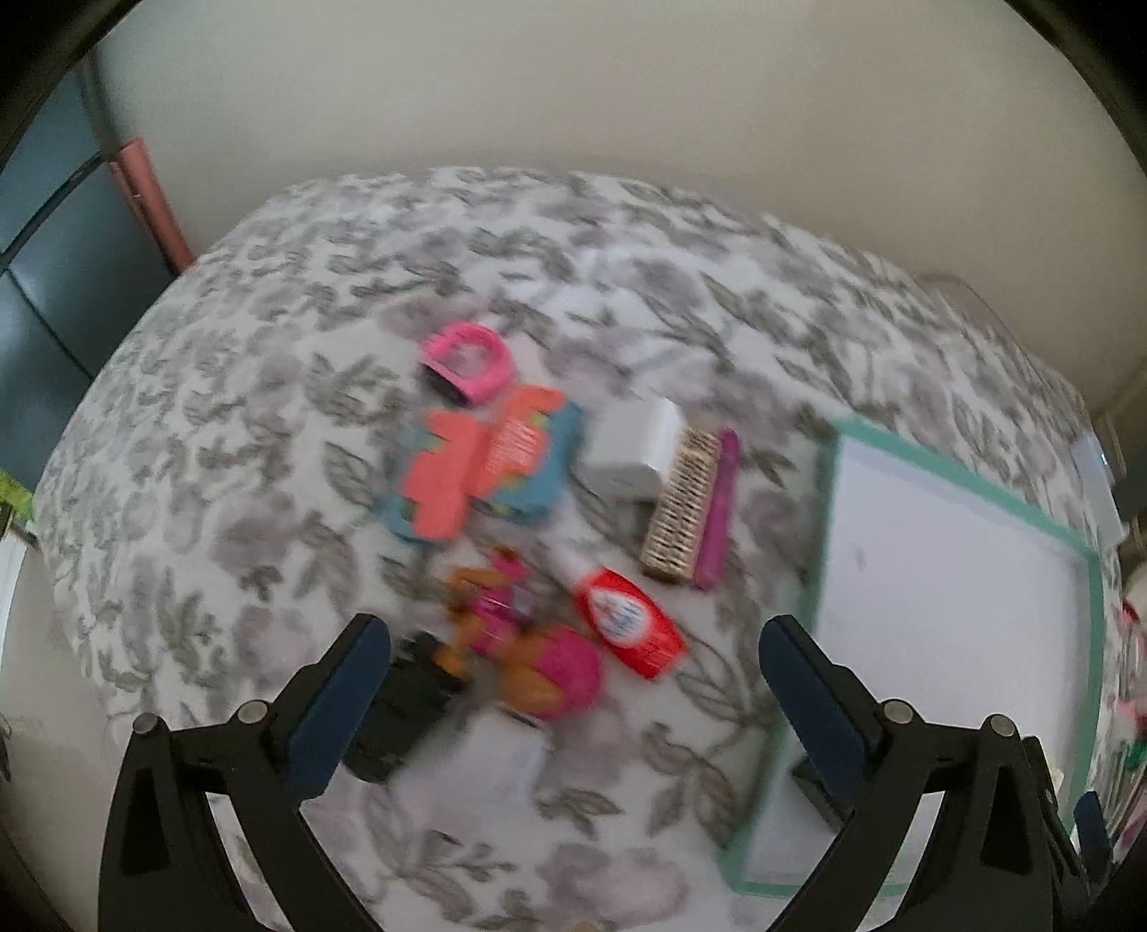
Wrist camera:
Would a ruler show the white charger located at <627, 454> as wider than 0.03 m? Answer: yes
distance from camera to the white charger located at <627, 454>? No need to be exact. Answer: 19 cm
